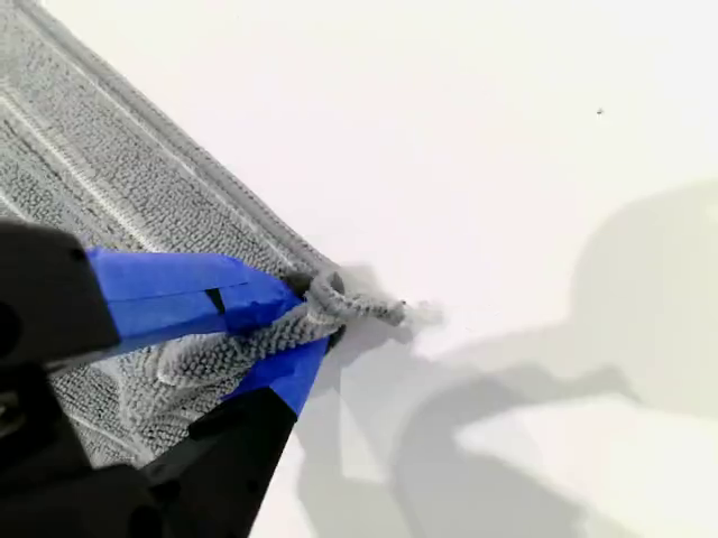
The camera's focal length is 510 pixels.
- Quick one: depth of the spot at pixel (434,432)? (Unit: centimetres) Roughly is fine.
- 14 cm.
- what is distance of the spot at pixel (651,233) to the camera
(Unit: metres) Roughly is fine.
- 0.11 m.
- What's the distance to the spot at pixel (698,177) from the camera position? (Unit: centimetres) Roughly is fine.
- 10 cm.
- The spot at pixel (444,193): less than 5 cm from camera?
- No.
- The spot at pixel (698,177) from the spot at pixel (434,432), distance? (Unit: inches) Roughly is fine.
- 4 in.
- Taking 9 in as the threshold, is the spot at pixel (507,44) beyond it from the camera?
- No.
